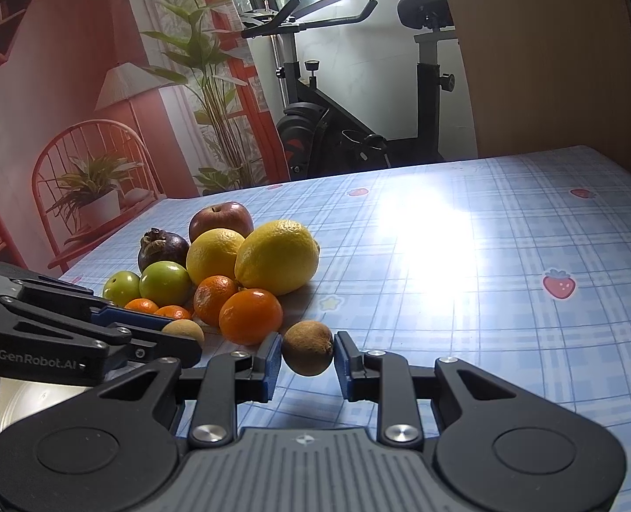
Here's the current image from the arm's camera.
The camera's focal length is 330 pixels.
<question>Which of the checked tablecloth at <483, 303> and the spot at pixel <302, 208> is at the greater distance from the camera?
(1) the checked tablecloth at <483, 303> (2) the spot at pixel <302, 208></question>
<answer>(2)</answer>
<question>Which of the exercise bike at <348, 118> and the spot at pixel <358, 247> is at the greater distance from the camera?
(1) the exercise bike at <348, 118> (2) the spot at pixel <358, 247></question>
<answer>(1)</answer>
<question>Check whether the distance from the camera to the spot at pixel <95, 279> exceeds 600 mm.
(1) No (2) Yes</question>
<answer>(1)</answer>
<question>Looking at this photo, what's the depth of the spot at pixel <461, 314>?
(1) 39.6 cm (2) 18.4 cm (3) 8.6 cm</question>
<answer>(2)</answer>
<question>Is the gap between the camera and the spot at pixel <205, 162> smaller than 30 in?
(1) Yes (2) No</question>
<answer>(2)</answer>
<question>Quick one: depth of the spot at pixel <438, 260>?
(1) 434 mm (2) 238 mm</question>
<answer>(2)</answer>
